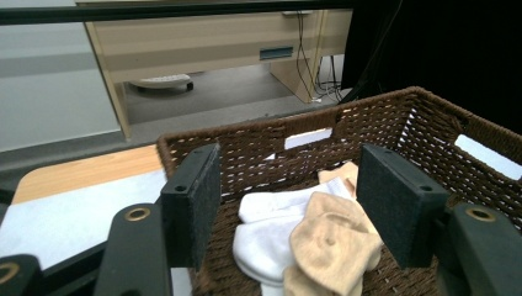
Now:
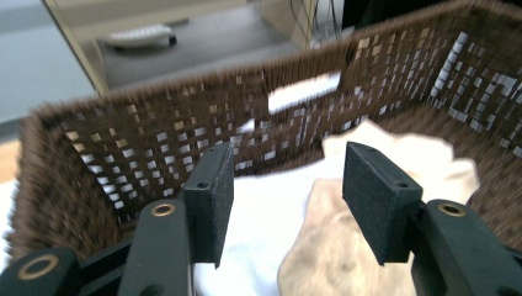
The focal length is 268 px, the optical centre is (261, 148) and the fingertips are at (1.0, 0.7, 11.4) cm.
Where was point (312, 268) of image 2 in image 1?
[309, 238]
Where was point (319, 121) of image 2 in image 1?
[316, 159]
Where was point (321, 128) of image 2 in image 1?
[318, 165]
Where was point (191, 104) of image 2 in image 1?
[240, 140]
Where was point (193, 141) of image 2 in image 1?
[236, 163]
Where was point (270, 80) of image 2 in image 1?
[287, 130]
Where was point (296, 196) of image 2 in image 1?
[298, 203]
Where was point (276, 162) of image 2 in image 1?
[285, 185]
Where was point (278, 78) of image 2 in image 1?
[293, 129]
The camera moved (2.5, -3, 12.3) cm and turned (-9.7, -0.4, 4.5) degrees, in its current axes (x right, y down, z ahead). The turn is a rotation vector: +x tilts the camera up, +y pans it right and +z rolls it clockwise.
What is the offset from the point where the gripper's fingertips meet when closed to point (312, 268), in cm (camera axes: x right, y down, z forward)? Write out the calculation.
Same point in image 1: (309, 238)
Lens distortion: small
With the camera's turn undone = (309, 238) rotated by (9.7, 0.4, -4.5) degrees = (314, 186)
Shift in y = 186 - 268 = -82 px
Pixels from centre = 186 - 148 = 38 px
Depth = (focal length · move down - pixels from centre · move ahead) / shift = (268 · (-3) - 38 · 12.3) / (-82) = (-804 - 467.4) / (-82) = -1271.4 / (-82) = 15.5 cm
Right of the camera = (x - centre x) · depth / focal length = (312 - 261) · 15.5 / 268 = 2.9 cm
Down from the camera = (y - centre y) · depth / focal length = (268 - 148) · 15.5 / 268 = 6.9 cm
From the fingertips = (right, down, depth) - fingertips = (2.9, 6.9, 15.5) - (1.0, 0.7, 11.4) = (1.9, 6.2, 4.1) cm
Between the fingers? no
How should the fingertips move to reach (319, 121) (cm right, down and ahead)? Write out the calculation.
Same point in image 1: (316, 159)
Lens distortion: small
With the camera's turn undone = (316, 159) rotated by (9.7, 0.4, -4.5) degrees = (317, 109)
Shift in y = 109 - 121 = -12 px
Pixels from centre = 109 - 148 = -39 px
Depth = (focal length · move down - pixels from centre · move ahead) / shift = (268 · (-3) - (-39) · 12.3) / (-12) = (-804 - (-479.7)) / (-12) = -324.3 / (-12) = 27.0 cm
Right of the camera = (x - centre x) · depth / focal length = (319 - 261) · 27.0 / 268 = 5.8 cm
Down from the camera = (y - centre y) · depth / focal length = (121 - 148) · 27.0 / 268 = -2.7 cm
From the fingertips = (right, down, depth) - fingertips = (5.8, -2.7, 27.0) - (1.0, 0.7, 11.4) = (4.8, -3.4, 15.6) cm
Between the fingers? no
